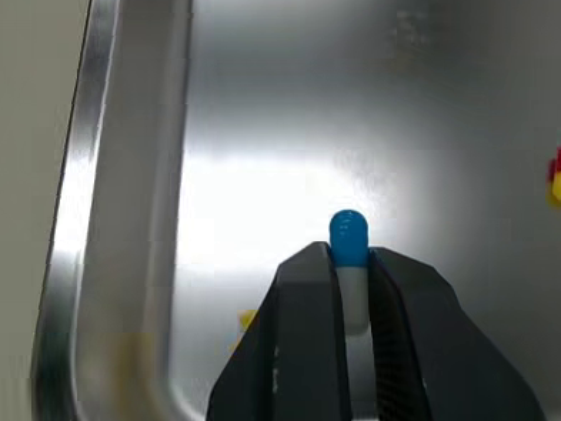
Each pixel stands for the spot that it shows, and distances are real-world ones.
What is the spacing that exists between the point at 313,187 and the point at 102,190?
65 millimetres

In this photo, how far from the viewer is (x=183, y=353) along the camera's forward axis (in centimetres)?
15.7

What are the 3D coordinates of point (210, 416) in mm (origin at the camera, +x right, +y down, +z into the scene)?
(-8, 24, 63)

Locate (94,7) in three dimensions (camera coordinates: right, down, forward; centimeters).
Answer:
(-6.0, -6.5, 18.2)

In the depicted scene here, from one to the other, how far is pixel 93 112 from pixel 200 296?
0.203 feet

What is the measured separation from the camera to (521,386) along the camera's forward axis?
0.063 m

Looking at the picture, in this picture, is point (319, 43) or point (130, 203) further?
point (319, 43)

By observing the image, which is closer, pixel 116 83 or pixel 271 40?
pixel 116 83

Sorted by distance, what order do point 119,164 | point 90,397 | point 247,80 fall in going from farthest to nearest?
point 247,80 → point 119,164 → point 90,397

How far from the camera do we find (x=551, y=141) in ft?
0.606

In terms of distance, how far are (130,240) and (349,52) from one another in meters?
0.105

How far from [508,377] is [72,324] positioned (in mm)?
107

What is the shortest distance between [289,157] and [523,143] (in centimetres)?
8.0

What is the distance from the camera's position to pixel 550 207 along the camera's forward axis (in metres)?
0.175

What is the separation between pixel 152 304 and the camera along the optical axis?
0.159m

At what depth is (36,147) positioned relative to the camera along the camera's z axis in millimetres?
193

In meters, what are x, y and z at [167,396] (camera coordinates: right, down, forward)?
(-0.030, 0.049, 0.146)

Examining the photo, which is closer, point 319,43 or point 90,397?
point 90,397

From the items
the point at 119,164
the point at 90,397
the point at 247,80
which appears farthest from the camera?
the point at 247,80

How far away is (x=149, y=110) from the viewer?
0.184 m

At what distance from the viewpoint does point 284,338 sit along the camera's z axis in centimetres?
6.8

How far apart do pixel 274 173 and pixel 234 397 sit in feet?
0.407

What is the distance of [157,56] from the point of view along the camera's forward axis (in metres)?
0.195
